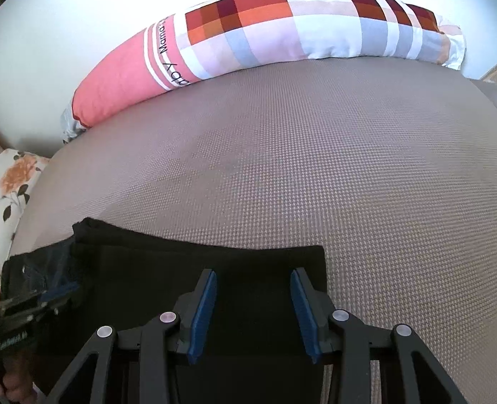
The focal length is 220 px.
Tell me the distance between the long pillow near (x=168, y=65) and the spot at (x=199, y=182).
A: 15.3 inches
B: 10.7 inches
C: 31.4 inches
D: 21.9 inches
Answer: B: 10.7 inches
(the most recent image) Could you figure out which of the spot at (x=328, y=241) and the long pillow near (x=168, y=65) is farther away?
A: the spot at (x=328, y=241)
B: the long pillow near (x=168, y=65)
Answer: B: the long pillow near (x=168, y=65)
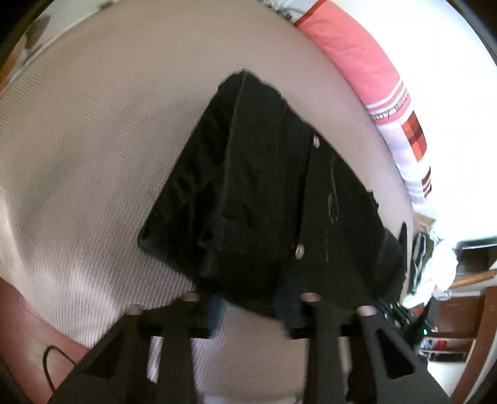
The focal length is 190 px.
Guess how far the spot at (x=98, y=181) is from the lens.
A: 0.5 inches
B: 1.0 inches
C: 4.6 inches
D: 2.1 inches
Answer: C: 4.6 inches
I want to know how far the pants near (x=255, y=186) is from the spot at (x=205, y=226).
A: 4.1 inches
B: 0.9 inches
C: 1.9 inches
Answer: C: 1.9 inches
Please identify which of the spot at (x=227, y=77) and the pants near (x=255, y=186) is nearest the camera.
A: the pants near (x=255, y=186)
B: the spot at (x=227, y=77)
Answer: A: the pants near (x=255, y=186)
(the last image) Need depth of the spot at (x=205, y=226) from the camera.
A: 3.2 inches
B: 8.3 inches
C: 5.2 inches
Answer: C: 5.2 inches
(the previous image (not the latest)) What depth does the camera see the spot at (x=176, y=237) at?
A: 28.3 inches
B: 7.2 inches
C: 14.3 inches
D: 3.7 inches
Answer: B: 7.2 inches
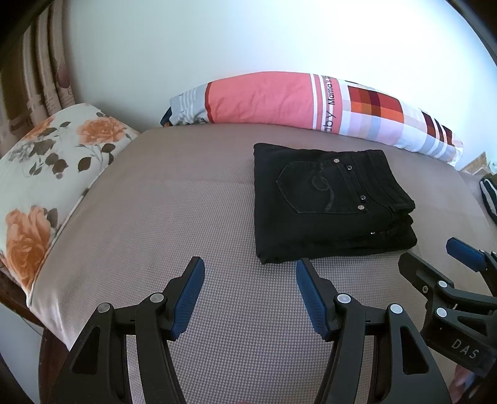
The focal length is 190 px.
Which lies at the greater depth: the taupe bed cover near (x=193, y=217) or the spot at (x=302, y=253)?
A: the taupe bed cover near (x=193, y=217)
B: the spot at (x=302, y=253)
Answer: A: the taupe bed cover near (x=193, y=217)
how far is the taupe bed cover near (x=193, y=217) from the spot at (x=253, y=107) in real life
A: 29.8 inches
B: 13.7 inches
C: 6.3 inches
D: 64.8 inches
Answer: B: 13.7 inches
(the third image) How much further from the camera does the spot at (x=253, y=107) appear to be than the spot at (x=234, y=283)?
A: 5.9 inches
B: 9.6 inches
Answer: B: 9.6 inches
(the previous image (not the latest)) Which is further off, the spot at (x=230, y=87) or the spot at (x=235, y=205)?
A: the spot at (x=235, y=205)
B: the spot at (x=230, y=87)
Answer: B: the spot at (x=230, y=87)
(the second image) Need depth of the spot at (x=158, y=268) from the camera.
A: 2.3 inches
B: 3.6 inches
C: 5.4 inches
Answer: C: 5.4 inches
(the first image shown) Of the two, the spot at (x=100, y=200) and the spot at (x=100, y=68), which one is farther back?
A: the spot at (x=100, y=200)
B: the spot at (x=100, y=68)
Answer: B: the spot at (x=100, y=68)
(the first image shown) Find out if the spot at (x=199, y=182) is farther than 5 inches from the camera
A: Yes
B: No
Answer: A: Yes
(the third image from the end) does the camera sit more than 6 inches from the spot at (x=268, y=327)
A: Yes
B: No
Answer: B: No
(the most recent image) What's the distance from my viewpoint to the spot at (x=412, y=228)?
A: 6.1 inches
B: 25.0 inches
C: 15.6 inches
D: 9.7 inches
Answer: D: 9.7 inches
